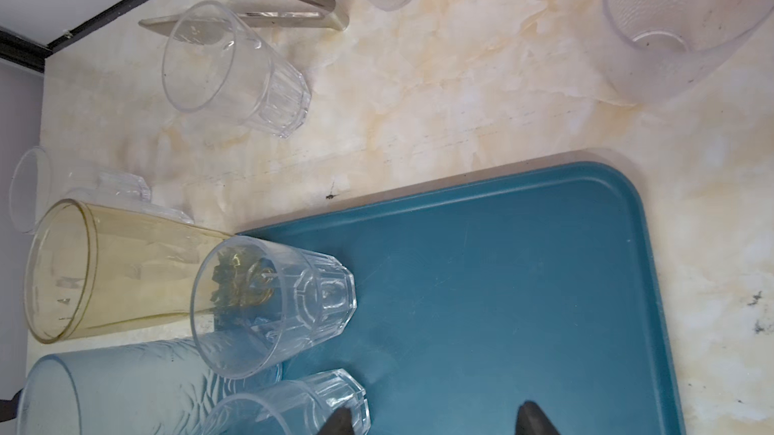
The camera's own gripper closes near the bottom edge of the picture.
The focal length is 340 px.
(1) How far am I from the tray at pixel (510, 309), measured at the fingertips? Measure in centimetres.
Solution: 16.2 cm
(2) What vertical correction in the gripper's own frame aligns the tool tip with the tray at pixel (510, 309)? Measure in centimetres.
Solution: down 6.9 cm
